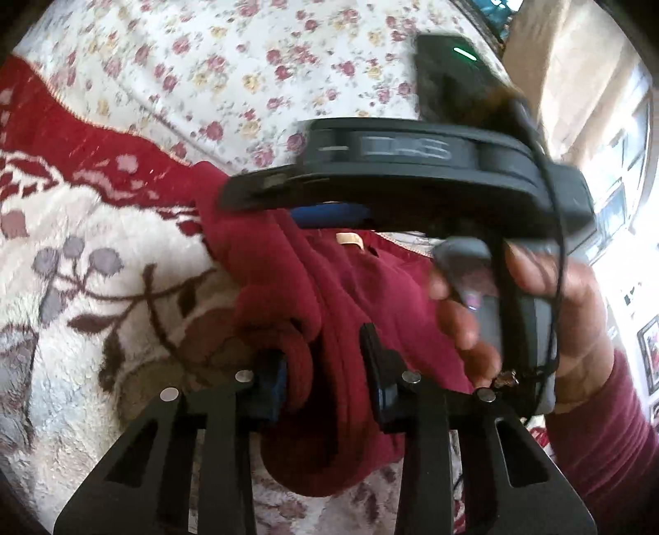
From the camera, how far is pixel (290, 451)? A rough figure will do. About 0.11 meters.
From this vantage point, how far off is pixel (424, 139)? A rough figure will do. About 0.07 meters.
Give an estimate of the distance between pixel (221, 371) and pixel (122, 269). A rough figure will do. About 0.09 meters.
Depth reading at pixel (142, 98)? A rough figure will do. About 0.19 meters.
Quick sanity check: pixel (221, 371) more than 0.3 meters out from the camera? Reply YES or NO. NO.
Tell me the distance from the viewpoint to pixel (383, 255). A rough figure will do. About 0.37 meters.
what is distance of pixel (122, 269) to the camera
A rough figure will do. About 0.13 meters.
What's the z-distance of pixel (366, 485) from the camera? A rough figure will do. About 0.13 meters.
